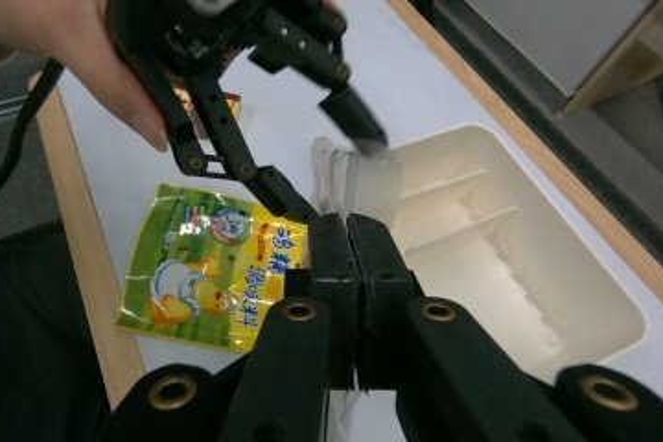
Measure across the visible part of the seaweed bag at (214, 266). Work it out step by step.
True size ≈ 14.2 cm
Opposite edges: (195, 341), (232, 197)
Size in pixels = √((232 - 195)² + (341 - 197)²) = 149 px
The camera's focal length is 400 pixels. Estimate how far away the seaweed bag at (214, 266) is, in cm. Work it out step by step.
Distance = focal length · true size / size in pixels = 400 · 14.2 / 149 = 38.1 cm
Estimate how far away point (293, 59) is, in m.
0.192
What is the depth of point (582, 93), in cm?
136.5
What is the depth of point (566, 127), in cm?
142.8
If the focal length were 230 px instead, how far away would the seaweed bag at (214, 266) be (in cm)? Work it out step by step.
Distance = focal length · true size / size in pixels = 230 · 14.2 / 149 = 21.9 cm
